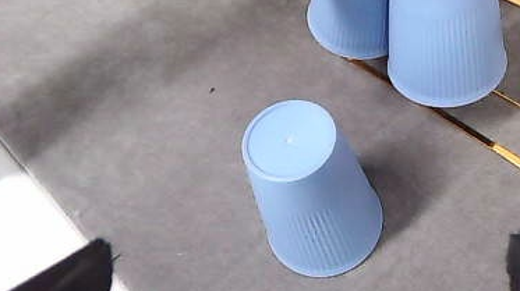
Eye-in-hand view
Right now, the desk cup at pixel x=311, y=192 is 217 mm from the gripper tips.
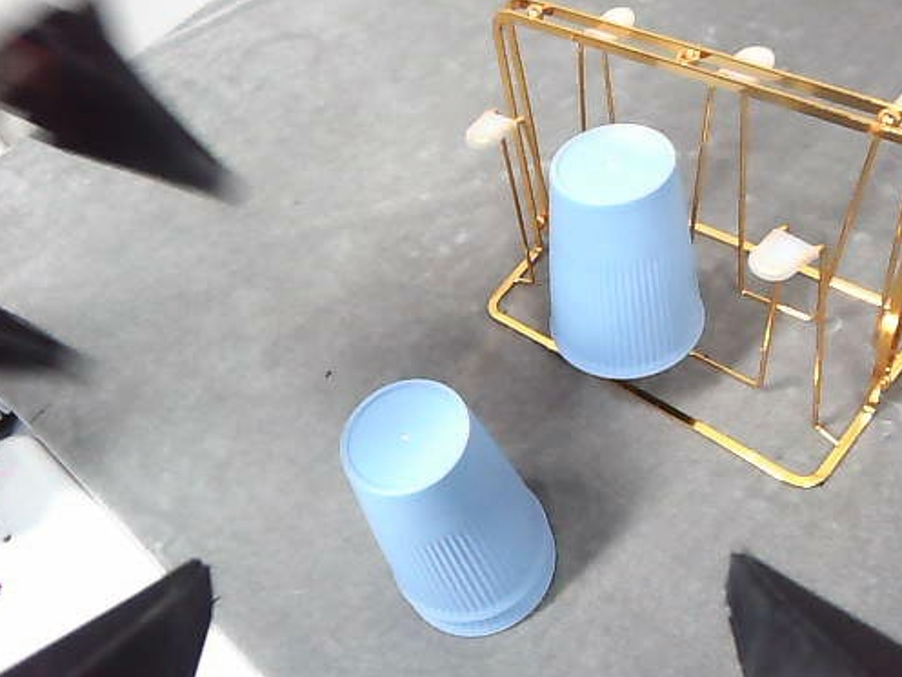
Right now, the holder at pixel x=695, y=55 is 305 mm from the gripper tips.
